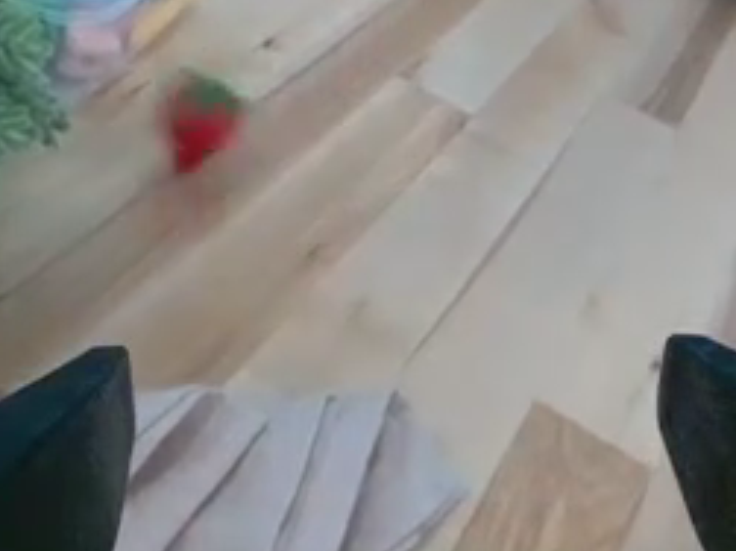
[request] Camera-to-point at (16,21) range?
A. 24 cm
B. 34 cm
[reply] A
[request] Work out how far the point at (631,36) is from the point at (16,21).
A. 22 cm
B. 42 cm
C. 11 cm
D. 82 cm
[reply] B
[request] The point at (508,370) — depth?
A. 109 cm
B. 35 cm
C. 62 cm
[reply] B
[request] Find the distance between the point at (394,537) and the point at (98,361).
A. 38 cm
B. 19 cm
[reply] B
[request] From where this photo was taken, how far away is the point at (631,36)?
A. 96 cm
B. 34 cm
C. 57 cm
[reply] C
